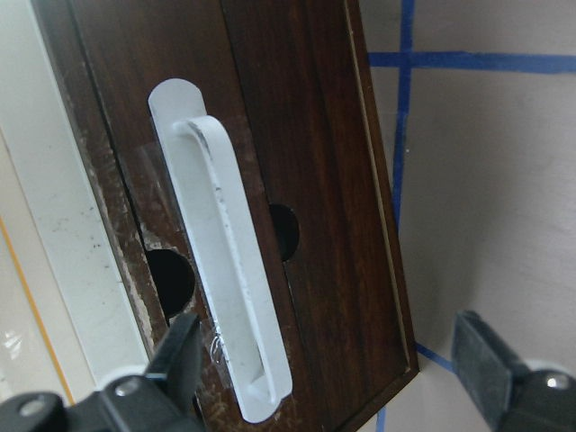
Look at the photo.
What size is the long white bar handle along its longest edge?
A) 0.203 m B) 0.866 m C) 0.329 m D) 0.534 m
A)
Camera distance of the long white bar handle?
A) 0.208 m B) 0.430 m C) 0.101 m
A)
